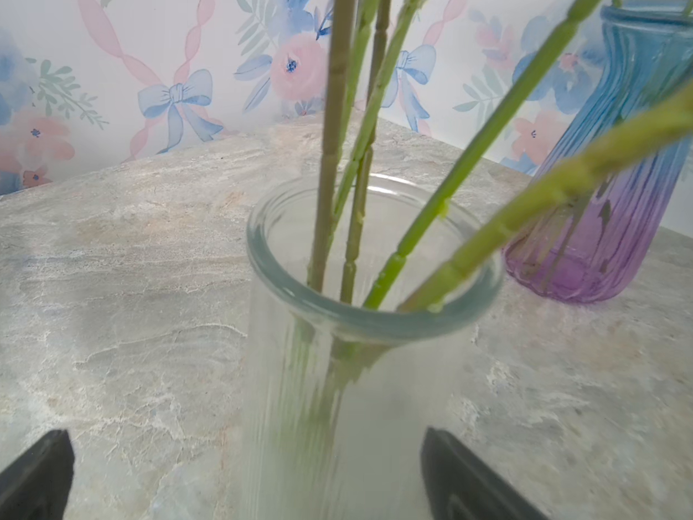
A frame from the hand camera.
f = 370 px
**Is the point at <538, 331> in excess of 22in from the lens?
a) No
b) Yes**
a

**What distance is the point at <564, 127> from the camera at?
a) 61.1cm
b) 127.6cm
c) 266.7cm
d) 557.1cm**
a

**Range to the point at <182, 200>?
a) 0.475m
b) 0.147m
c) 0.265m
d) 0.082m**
a

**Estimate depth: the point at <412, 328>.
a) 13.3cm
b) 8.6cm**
b

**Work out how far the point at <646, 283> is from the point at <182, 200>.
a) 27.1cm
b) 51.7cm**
b

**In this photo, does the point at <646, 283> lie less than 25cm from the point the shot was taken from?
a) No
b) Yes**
a

